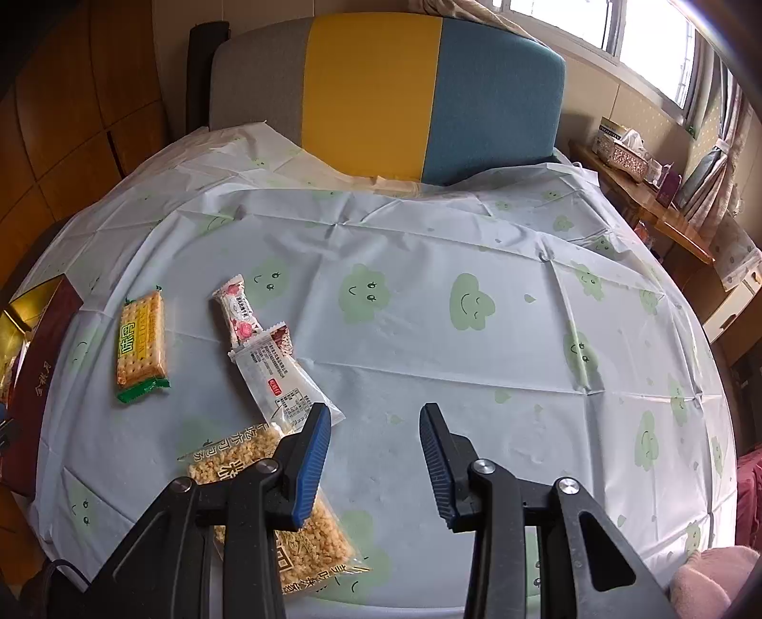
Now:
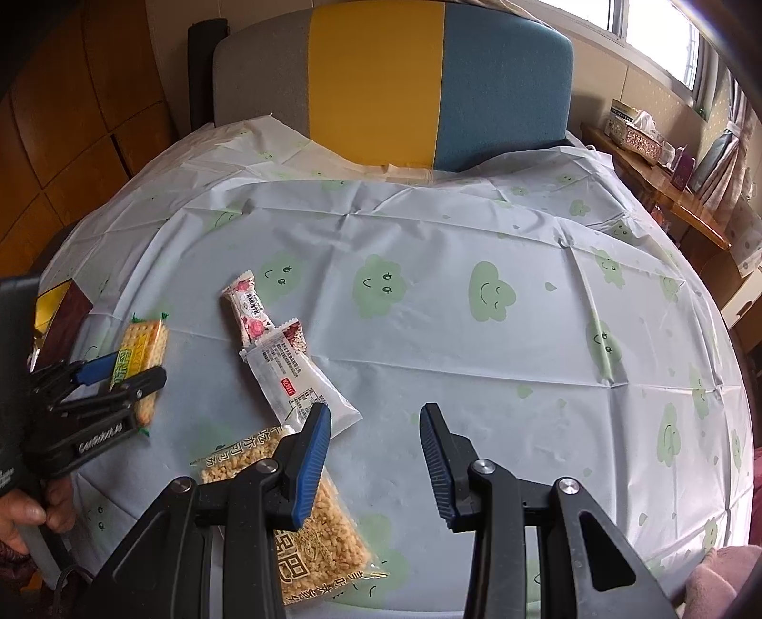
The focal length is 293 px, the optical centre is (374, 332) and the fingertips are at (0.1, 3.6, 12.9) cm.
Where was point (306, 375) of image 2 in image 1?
[292, 376]
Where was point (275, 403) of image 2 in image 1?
[261, 402]
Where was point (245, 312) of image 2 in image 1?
[235, 314]
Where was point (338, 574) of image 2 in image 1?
[321, 567]
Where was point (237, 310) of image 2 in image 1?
[227, 312]
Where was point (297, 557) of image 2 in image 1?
[281, 551]
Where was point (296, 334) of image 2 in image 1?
[283, 337]
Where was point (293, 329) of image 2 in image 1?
[281, 332]
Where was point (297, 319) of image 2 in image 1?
[285, 323]
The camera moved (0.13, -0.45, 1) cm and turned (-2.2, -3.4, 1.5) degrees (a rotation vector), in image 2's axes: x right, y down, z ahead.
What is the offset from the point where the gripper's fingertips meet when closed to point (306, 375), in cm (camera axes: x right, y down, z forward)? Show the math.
Match in image 1: (292, 376)
Lens distortion: small
With the camera's turn undone = (292, 376) rotated by (2.2, 3.4, -1.5) degrees = (312, 366)
Parallax in y = 366 - 375 = -9 px, too small to triangulate
Estimated depth ≈ 19.0 cm
Right of the camera = (x - centre x) * depth / focal length = (306 - 374) * 19.0 / 293 = -4.4 cm
Down from the camera = (y - centre y) * depth / focal length = (375 - 332) * 19.0 / 293 = 2.8 cm
Offset = (right, down, depth) - fingertips = (-4.4, 2.8, 19.0) - (0.1, 3.6, 12.9) = (-4.5, -0.8, 6.1) cm
Between the fingers? no
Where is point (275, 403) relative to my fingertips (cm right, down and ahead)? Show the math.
Match in image 1: (261, 402)
Lens distortion: small
With the camera's turn undone = (261, 402) rotated by (2.2, 3.4, -1.5) degrees = (283, 392)
Parallax in y = 392 - 403 = -11 px
Pixels from centre = 392 - 332 = 60 px
Depth = (focal length * move down - pixels from centre * move ahead) / parallax = (293 * (-0.45) - 60 * 1) / (-11) = (-131.85 - 60) / (-11) = -191.85 / (-11) = 17.4 cm
Right of the camera ≈ -6.3 cm
Down from the camera ≈ 4.5 cm
Offset = (right, down, depth) - fingertips = (-6.3, 4.5, 17.4) - (0.1, 3.6, 12.9) = (-6.4, 0.9, 4.5) cm
Between the fingers? no
